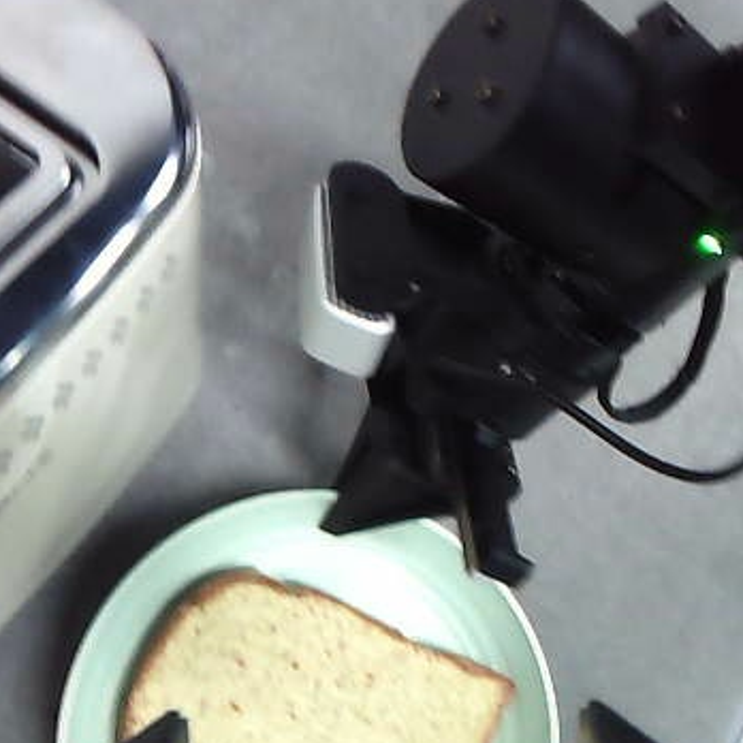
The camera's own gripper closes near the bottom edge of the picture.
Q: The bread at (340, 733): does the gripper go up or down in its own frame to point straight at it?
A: Go down.
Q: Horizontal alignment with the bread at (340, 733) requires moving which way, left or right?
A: Should be left.
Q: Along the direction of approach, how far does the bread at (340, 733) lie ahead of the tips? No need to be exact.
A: Around 23cm to go.
